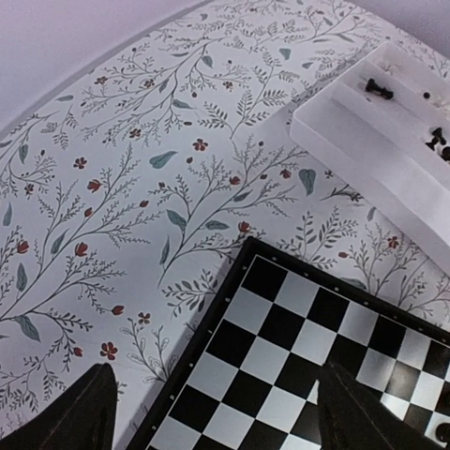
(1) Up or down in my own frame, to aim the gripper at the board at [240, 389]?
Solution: down
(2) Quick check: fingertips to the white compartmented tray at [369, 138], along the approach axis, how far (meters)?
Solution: about 0.301m
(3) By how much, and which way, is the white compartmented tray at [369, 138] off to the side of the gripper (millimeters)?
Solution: 188mm right
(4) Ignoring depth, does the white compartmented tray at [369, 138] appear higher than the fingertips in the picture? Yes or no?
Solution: yes
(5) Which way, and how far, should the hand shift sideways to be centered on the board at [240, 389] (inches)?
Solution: 0.8in right
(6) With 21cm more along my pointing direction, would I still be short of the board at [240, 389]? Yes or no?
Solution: no
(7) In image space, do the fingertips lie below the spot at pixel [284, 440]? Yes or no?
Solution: no
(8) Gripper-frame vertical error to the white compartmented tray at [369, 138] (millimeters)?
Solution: 26mm up
